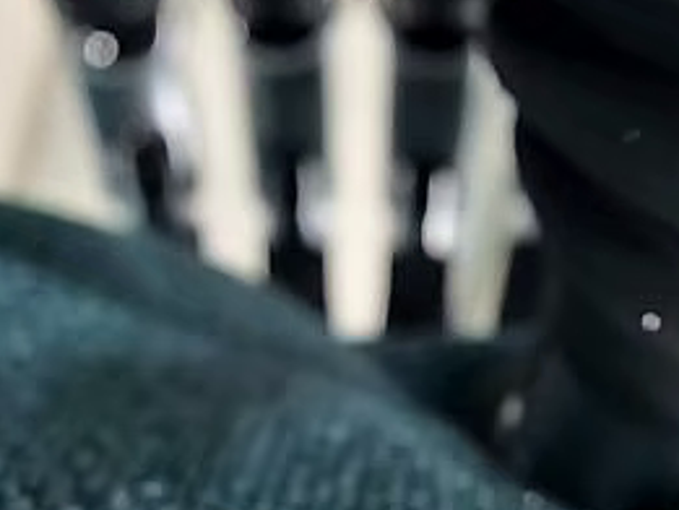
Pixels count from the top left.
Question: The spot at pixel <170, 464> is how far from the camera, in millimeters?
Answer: 77

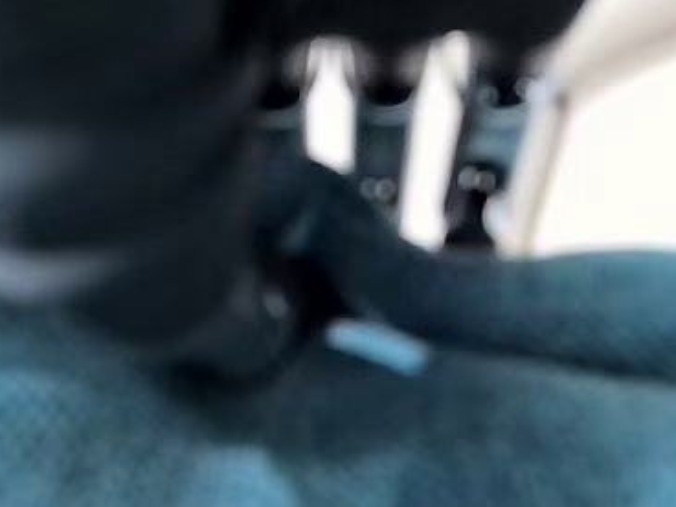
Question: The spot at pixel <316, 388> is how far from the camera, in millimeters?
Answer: 92

